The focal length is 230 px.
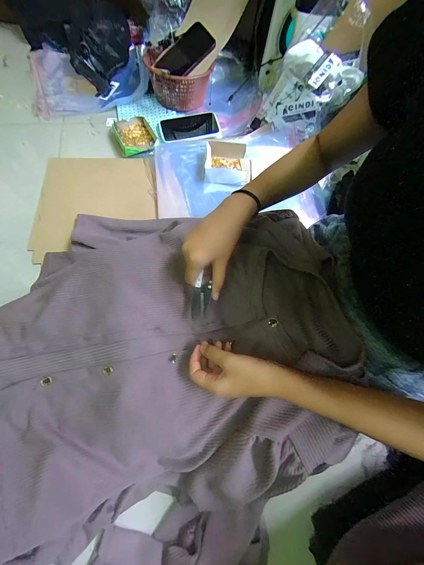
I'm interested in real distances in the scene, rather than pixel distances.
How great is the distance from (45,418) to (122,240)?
1.083ft

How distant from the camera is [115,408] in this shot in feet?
0.942

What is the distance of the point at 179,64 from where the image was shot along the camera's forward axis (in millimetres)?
692

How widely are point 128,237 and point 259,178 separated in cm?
30.4

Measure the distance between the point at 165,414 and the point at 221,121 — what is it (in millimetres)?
755

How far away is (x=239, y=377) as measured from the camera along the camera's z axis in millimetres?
241

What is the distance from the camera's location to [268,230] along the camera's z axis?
0.367m

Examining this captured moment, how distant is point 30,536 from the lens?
0.259m

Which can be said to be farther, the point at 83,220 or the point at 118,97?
the point at 118,97

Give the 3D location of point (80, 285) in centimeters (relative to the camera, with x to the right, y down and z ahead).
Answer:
(-17.8, 0.4, 31.4)

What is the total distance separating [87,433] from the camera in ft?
0.955

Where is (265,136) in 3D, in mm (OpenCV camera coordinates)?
(143, -393, 621)

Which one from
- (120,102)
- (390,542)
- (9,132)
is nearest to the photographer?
(390,542)

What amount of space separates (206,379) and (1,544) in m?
0.275

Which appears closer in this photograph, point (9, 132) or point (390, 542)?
point (390, 542)

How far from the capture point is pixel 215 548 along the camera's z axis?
1.029 feet

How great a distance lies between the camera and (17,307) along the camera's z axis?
32.4 cm

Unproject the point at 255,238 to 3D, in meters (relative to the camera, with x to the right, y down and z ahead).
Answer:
(0.068, -0.068, 0.361)

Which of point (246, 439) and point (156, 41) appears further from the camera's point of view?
point (156, 41)

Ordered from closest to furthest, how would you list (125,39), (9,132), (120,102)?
(9,132)
(120,102)
(125,39)

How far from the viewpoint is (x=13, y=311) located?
1.050 ft

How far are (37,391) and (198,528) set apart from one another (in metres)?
0.298

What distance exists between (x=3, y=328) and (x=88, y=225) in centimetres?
26.3
